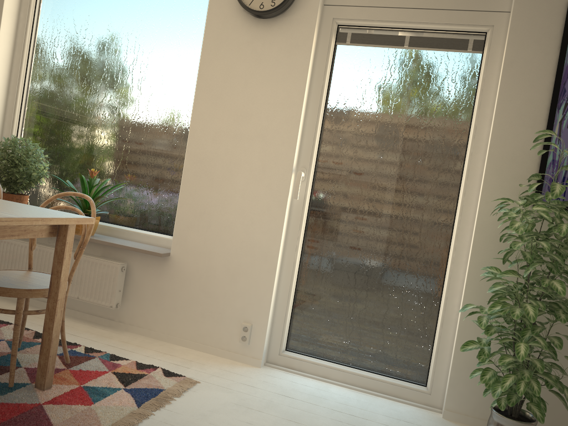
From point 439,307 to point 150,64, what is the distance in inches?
91.4

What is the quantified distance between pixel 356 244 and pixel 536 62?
4.16ft

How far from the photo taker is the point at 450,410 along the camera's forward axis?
2460 millimetres

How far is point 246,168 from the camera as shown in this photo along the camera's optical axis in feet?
9.22

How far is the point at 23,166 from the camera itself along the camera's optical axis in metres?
3.19

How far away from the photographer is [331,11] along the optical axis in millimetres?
2763

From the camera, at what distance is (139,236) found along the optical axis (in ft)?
10.4

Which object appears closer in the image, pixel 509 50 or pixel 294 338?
pixel 509 50

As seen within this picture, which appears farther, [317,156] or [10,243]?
[10,243]

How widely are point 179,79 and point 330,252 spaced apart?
1.47m

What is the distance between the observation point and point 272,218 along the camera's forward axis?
2.76m

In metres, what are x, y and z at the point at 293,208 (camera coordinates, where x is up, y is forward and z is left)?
(0.01, 2.81, -0.05)

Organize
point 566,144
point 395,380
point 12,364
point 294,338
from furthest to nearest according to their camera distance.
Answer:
point 294,338 > point 395,380 > point 566,144 > point 12,364

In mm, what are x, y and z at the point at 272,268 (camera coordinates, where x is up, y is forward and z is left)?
(-332, 2752, 67)

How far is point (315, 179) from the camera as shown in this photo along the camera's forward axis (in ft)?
9.22

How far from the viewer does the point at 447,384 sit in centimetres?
251

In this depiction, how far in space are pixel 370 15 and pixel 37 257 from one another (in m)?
2.48

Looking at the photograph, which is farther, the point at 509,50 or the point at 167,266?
the point at 167,266

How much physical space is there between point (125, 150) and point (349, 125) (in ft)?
4.92

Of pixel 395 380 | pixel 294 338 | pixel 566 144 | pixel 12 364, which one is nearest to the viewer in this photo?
pixel 12 364

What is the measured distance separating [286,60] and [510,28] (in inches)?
45.3

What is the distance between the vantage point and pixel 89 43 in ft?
11.0

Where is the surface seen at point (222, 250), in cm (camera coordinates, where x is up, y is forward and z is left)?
(-24, 284, 36)
